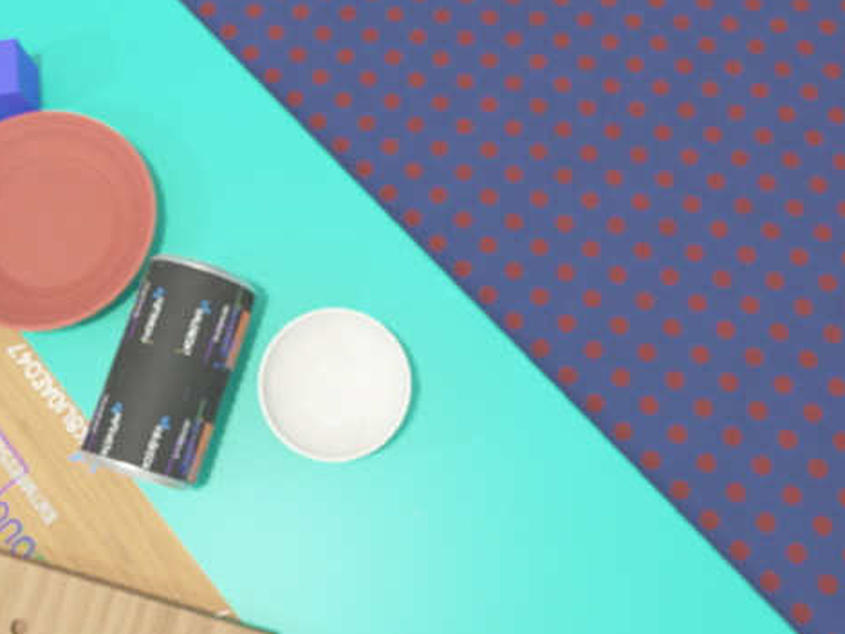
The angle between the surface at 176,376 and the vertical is 70°.
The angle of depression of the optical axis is 78°.
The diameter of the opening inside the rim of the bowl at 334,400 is 0.08 meters.
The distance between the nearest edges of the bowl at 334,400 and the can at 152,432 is 0.02 meters.
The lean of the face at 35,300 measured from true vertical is 56°.
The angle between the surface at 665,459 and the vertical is 90°.
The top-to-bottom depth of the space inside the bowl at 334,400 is 0.04 meters.
